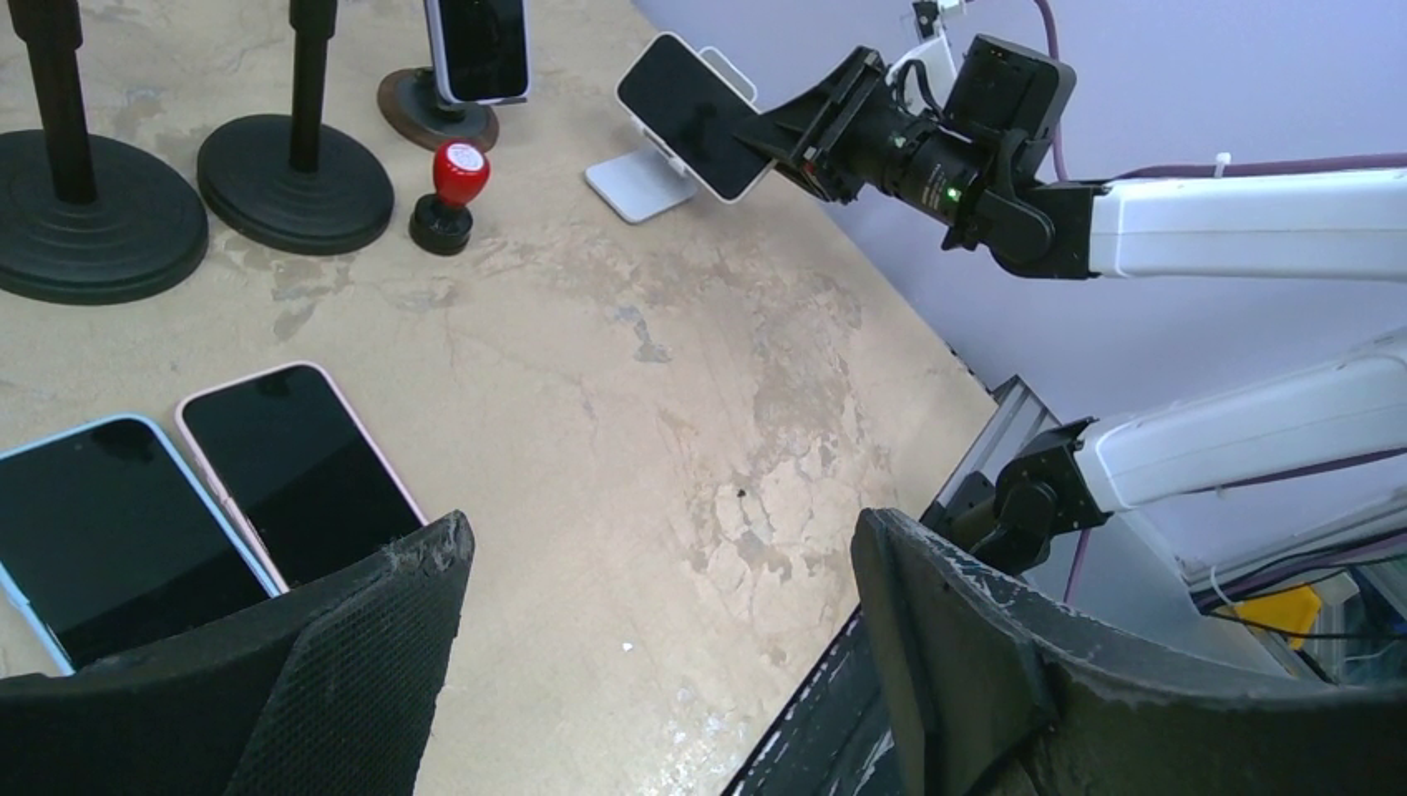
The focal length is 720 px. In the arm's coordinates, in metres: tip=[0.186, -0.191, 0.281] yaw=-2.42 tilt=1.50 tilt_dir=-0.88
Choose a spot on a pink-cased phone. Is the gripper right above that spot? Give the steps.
Pink-cased phone: at (198, 455)
Where the gripper would land: (420, 767)
Offset right in the picture ≈ -0.139 m
Offset up in the picture ≈ 0.122 m
Picture right, in the arm's axes = (cos(yaw), sin(yaw)) = (cos(-2.42), sin(-2.42)) = (-0.751, -0.661)
Picture up, in the arm's axes = (-sin(yaw), cos(yaw)) = (0.661, -0.751)
Move = offset right × picture right + offset up × picture up = -0.139 × (-0.751, -0.661) + 0.122 × (0.661, -0.751) = (0.185, 0.000) m
Goal = tip + move = (0.186, -0.191) + (0.185, 0.000) = (0.371, -0.191) m
Distance to move = √(0.185² + 0.000²) = 0.185 m
Lined up (within 0.02 m)? 0.185 ≥ 0.02, so no
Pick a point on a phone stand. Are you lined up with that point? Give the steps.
Phone stand: at (105, 228)
Where the gripper would land: (420, 767)
Offset right in the picture ≈ -0.225 m
Offset up in the picture ≈ 0.232 m
Picture right, in the arm's axes = (cos(yaw), sin(yaw)) = (cos(-2.42), sin(-2.42)) = (-0.751, -0.661)
Picture up, in the arm's axes = (-sin(yaw), cos(yaw)) = (0.661, -0.751)
Move = offset right × picture right + offset up × picture up = -0.225 × (-0.751, -0.661) + 0.232 × (0.661, -0.751) = (0.322, -0.026) m
Goal = tip + move = (0.186, -0.191) + (0.322, -0.026) = (0.508, -0.217) m
Distance to move = √(0.322² + (-0.026)²) = 0.323 m
Lined up (within 0.02 m)? 0.323 ≥ 0.02, so no
